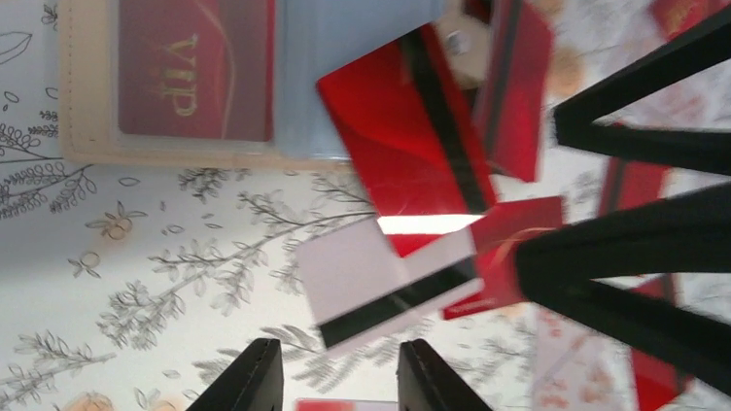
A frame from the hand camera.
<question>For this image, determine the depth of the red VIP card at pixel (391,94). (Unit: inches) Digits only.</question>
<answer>6.6</answer>
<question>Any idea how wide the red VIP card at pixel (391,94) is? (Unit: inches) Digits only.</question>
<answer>2.1</answer>
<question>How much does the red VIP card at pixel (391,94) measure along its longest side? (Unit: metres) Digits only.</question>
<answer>0.084</answer>
